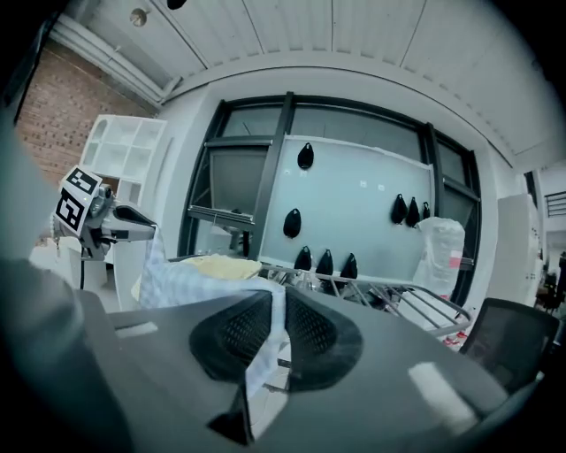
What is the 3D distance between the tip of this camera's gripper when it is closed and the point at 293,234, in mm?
1037

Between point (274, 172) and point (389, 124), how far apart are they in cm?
147.2

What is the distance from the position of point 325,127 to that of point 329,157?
40.8cm

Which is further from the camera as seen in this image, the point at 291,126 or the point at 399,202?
the point at 291,126

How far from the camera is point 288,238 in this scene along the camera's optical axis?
1160mm

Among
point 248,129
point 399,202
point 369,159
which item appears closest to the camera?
point 399,202

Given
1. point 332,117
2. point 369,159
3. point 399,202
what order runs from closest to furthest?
point 399,202 → point 369,159 → point 332,117

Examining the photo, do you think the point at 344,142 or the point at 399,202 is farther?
the point at 344,142

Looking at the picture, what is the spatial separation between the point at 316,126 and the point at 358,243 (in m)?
1.242

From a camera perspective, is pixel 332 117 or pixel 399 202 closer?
pixel 399 202

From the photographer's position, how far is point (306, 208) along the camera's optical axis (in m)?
1.147

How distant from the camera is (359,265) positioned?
3.348 ft

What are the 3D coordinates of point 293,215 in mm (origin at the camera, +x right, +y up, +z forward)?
(112, 35, 1126)

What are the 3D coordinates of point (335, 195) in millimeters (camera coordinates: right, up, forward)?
(485, 213, 1103)

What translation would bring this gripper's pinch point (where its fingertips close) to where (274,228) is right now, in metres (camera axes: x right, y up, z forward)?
(-0.041, -0.029, 1.084)

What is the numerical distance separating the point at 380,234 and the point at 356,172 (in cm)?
58.2

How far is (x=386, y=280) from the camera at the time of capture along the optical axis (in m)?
0.949

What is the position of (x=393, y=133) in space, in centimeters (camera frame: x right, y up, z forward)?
(126.6, 96.6, 106.9)

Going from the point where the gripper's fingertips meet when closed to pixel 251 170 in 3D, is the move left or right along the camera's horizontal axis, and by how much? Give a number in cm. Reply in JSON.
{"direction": "left", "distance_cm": 29.1}

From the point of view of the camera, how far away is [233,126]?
1.472m

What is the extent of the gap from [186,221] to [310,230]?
1335 mm

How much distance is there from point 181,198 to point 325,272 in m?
1.587

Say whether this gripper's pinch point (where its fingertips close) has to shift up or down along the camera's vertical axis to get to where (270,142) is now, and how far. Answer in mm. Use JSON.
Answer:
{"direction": "up", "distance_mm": 776}

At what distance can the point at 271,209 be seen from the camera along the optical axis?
3.965ft

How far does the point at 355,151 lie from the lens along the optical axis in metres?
1.086

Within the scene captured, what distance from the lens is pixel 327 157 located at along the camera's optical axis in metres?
1.137

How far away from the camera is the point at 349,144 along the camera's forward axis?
1.101 m
